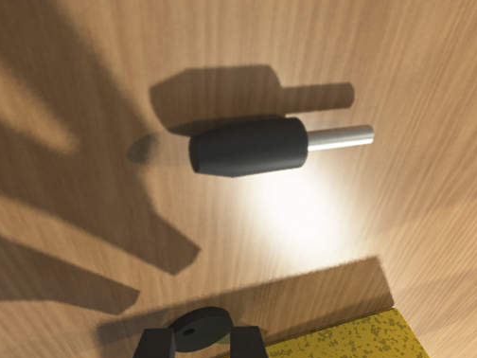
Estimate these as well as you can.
What is the lateral distance, with direction, from the gripper tips to the sponge at (341, 357)? No need to be exact.
Answer: Right by 5 centimeters.
How far ahead of the fingertips, along the approach axis, is the sponge at (341, 357)? No need to be exact.
Answer: 3 centimeters.
how much to nudge the hand left or right for the spot at (300, 219)
No need to be exact.
Answer: Right by 3 centimeters.
Quick one: lateral offset from the jaws to the spot at (462, 207)? No need to be exact.
Answer: Right by 9 centimeters.
How far does the plug at (266, 146) sit from the gripper fingertips? No need to be exact.
Answer: 7 centimeters.
